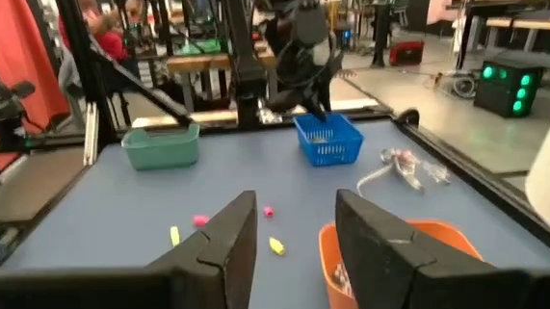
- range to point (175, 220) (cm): 48.3
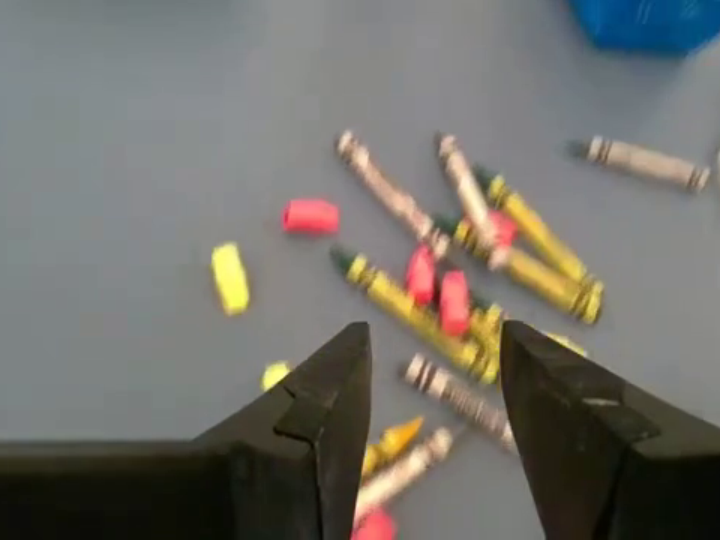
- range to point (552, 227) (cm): 25.0
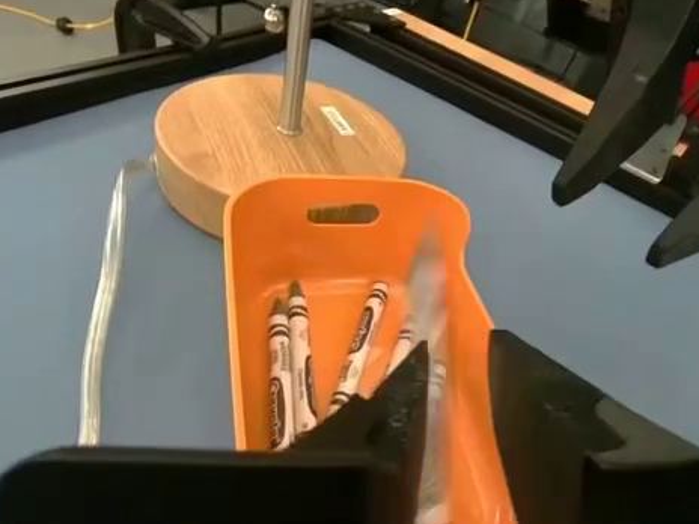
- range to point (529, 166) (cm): 36.8
